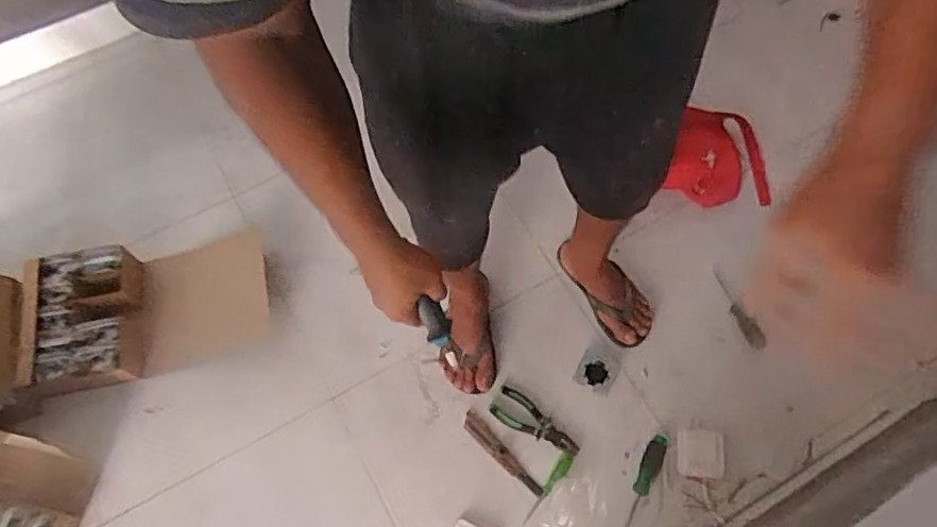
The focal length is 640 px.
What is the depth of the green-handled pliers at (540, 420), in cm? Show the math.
Opposite edges: (495, 397), (579, 450)
Actual size across the view ~ 18.3 cm
Size in pixels = sqrt((579 - 495)**2 + (450 - 397)**2) = 99 px
Distance from the camera = focal length * actual size / size in pixels = 640 * 18.3 / 99 = 118.3 cm
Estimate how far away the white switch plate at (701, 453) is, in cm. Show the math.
Opposite edges: (701, 428), (701, 479)
Actual size across the view ~ 9.2 cm
Size in pixels = 479 - 428 = 51 px
Distance from the camera = focal length * actual size / size in pixels = 640 * 9.2 / 51 = 115.5 cm
